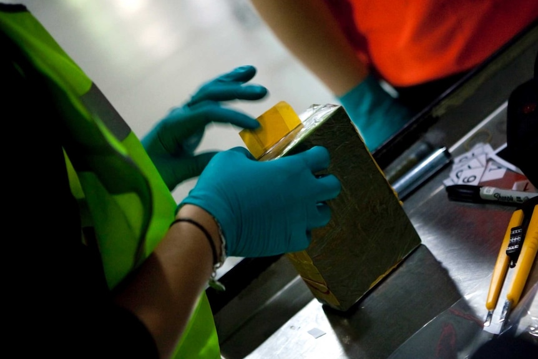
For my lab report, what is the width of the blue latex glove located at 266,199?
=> Roughly 0.089 m.
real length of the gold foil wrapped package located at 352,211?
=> About 0.215 m, I think.
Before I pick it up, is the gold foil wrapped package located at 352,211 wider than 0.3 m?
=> no
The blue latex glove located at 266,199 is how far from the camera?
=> 0.674 m or so.
